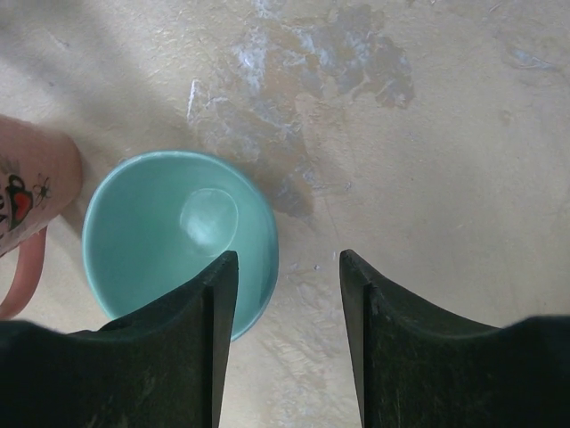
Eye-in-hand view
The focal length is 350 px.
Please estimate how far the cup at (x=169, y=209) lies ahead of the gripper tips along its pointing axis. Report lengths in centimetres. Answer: Along where the gripper points, the separation between its tips and the cup at (x=169, y=209) is 4.3 centimetres.
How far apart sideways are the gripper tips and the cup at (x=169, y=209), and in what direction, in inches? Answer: Centering the tool tip on the cup at (x=169, y=209) calls for a sideways translation of 2.6 inches left.
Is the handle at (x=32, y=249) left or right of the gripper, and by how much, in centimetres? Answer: Measured sideways from the fingers, the position of the handle at (x=32, y=249) is 13.5 centimetres left.
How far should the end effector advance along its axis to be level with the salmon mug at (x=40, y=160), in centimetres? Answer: The axial distance from the jaws to the salmon mug at (x=40, y=160) is 3.4 centimetres.
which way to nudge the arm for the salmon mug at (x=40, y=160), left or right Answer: In the photo, the salmon mug at (x=40, y=160) is found to the left of the gripper.
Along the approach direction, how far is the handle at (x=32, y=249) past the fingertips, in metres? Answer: The handle at (x=32, y=249) lies ahead of the gripper tips, along the gripper axis, by 0.020 metres.
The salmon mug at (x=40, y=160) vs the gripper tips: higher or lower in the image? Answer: In the image, the salmon mug at (x=40, y=160) appears higher than the gripper tips.
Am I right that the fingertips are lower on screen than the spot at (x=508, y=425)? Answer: No.
